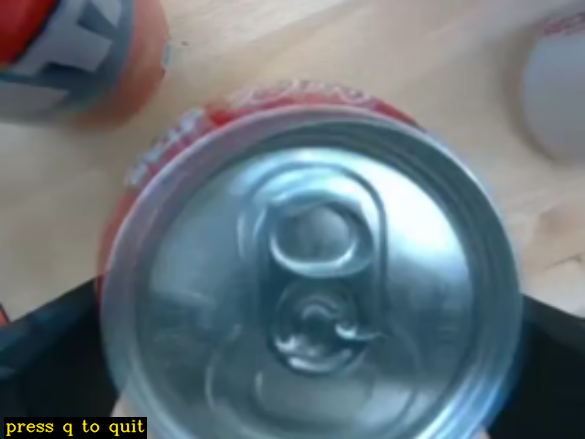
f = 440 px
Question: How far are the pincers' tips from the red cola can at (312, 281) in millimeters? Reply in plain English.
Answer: That's about 41 mm.

